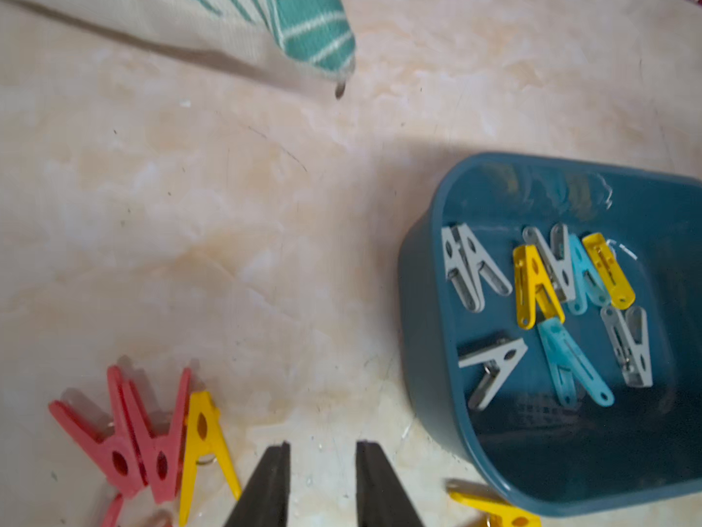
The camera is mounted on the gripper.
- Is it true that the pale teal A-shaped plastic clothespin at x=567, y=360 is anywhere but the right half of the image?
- no
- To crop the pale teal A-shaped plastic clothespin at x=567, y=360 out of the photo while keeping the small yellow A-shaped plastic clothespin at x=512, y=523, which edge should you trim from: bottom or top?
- top
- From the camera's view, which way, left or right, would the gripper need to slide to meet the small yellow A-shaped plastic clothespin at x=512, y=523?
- right
